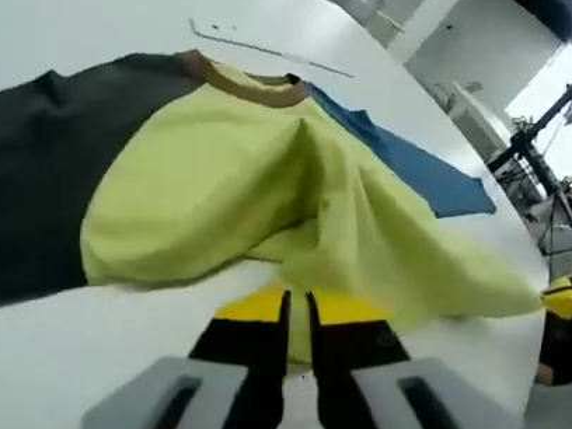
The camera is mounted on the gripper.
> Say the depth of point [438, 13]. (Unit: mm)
Roughly 3190 millimeters.
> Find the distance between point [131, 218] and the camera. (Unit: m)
0.131 meters or so.
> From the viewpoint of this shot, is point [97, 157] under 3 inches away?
No
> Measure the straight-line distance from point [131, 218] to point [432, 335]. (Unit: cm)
approx 23.3 centimeters
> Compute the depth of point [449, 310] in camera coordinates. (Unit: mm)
It's about 209 millimeters away.
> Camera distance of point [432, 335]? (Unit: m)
Depth: 0.210 meters.
